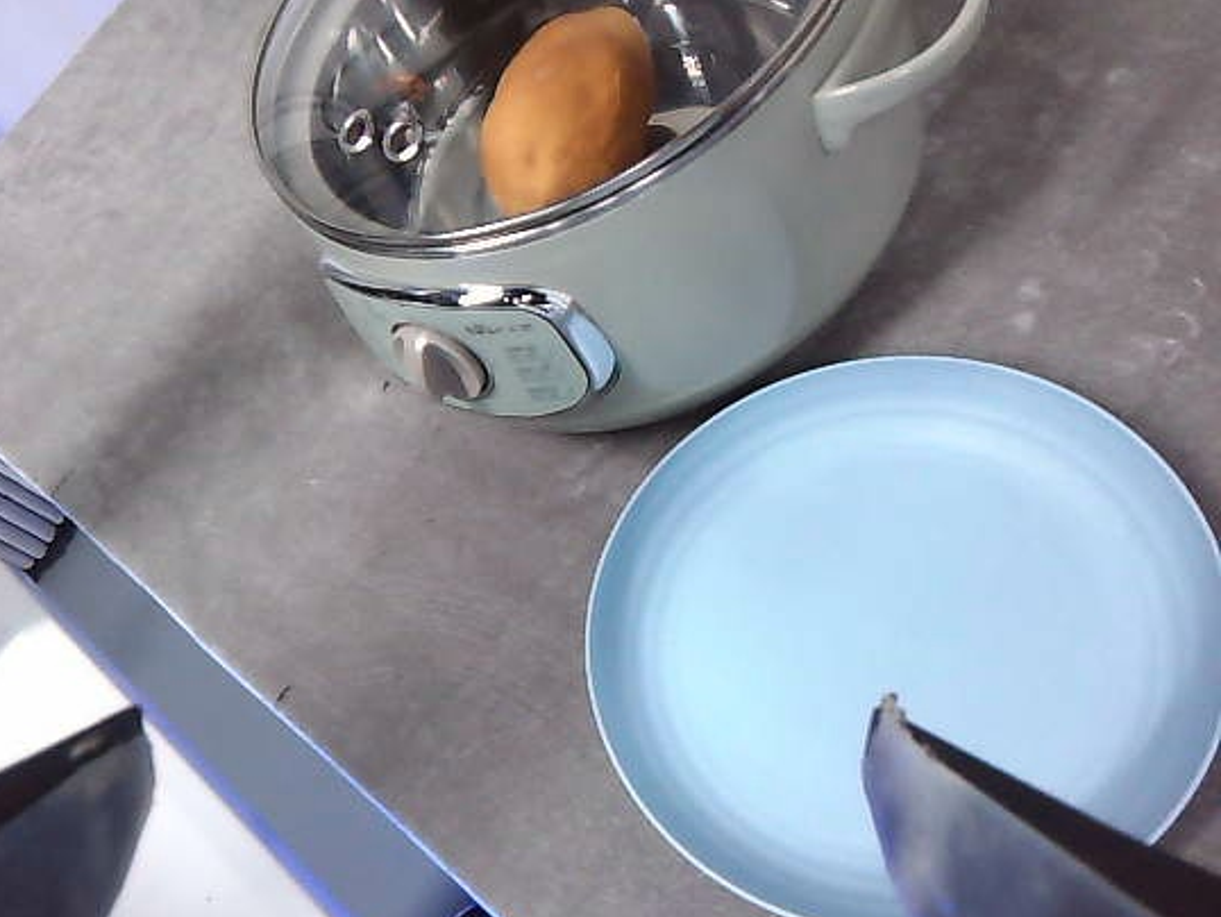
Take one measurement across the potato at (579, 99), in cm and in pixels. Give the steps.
Actual span ~ 7.3 cm
Opposite edges: (481, 139), (652, 71)
Span in the image = sqrt((652 - 481)**2 + (139 - 71)**2) = 184 px
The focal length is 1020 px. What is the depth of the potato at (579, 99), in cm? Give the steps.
Depth = focal length * actual span / span in the image = 1020 * 7.3 / 184 = 40.5 cm
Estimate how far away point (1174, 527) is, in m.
0.318
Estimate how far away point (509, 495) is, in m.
0.447
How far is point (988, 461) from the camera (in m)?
0.361
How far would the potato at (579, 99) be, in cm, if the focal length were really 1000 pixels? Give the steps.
Depth = focal length * actual span / span in the image = 1000 * 7.3 / 184 = 39.7 cm
